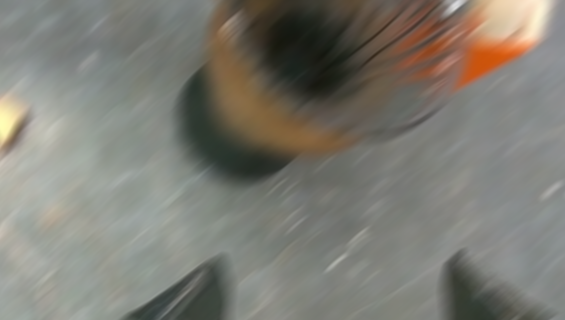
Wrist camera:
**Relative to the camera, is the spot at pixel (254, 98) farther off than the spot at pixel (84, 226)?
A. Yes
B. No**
B

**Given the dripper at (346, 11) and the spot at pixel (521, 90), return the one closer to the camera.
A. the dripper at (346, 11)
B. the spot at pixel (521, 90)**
A

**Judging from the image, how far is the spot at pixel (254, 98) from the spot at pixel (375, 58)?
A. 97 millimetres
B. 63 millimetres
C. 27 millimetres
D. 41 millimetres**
B

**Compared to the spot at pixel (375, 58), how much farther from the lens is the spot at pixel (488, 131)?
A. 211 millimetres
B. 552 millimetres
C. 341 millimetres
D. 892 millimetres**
A

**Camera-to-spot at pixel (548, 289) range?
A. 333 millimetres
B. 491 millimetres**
B

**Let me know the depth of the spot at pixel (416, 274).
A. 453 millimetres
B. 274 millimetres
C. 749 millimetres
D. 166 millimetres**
A

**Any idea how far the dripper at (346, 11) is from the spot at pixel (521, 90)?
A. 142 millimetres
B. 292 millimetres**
B

